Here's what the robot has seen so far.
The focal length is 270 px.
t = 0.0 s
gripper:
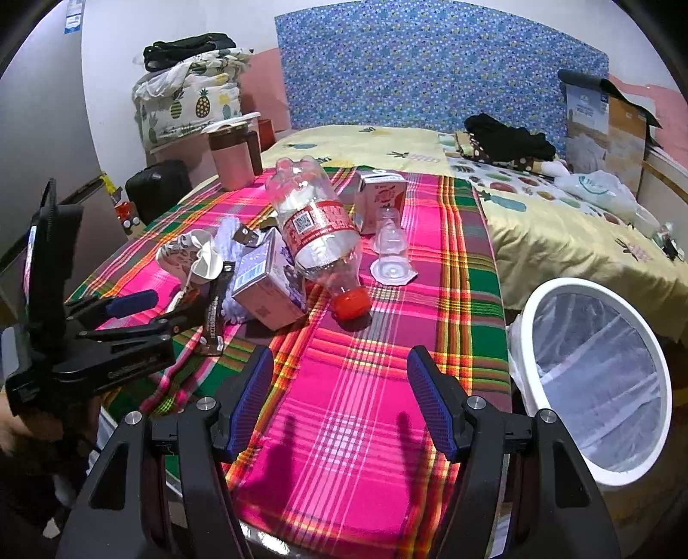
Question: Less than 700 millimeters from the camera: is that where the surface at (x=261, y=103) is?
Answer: No

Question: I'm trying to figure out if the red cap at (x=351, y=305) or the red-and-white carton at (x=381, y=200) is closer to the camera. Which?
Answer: The red cap

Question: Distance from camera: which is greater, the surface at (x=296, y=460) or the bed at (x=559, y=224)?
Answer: The bed at (x=559, y=224)

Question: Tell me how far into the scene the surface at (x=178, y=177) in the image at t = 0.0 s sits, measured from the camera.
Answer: ~906 millimeters

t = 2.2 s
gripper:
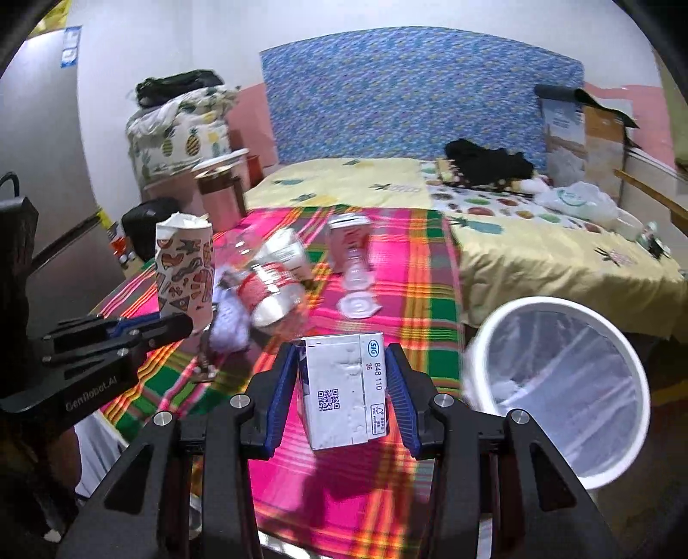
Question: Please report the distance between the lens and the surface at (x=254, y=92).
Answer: ~1297 millimeters

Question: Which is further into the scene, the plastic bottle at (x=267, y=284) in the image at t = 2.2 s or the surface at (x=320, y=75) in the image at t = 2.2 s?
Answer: The surface at (x=320, y=75) in the image at t = 2.2 s

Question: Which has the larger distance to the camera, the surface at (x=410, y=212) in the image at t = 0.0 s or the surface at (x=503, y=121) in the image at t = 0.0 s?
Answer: The surface at (x=503, y=121) in the image at t = 0.0 s

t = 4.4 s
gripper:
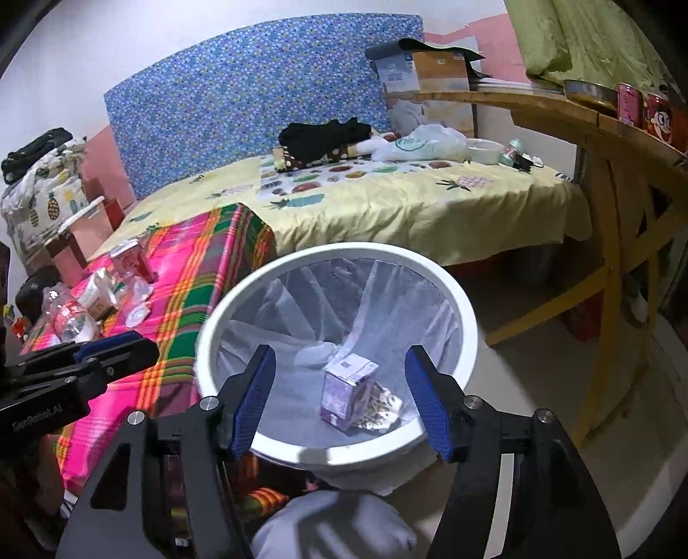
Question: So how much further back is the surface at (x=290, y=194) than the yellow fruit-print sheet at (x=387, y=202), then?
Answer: ~158 millimeters

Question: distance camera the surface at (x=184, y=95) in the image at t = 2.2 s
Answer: ~802 millimeters

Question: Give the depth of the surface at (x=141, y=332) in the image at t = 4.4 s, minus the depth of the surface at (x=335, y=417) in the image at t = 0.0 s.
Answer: 92 millimeters

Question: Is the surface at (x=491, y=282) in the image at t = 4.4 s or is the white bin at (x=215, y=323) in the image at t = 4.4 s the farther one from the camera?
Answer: The surface at (x=491, y=282) in the image at t = 4.4 s

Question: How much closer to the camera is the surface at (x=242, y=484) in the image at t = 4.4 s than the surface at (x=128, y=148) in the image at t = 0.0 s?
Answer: 742 millimeters

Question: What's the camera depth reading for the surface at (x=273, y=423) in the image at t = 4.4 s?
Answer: ~197 millimeters

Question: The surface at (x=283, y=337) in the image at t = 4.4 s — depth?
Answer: ~328 millimeters

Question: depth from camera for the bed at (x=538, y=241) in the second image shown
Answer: ~540 millimeters

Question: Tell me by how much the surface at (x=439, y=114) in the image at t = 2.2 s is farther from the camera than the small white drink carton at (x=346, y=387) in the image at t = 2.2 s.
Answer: ~1011 millimeters

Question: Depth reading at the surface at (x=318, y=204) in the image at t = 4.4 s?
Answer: ~652 millimeters

